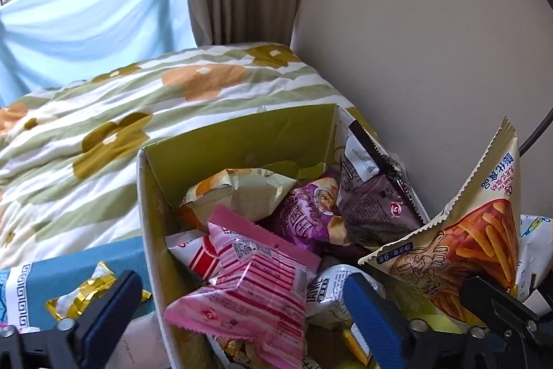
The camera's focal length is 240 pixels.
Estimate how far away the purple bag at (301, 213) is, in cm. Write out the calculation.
Actual size ≈ 7.3 cm
Edge pixels: (293, 188), (316, 254)
Apparent size = √((316 - 293)² + (254 - 188)²) = 70 px
Distance = focal length · actual size / apparent size = 240 · 7.3 / 70 = 25.0 cm
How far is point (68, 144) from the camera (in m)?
0.624
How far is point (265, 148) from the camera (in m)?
0.297
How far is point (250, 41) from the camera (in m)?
1.117
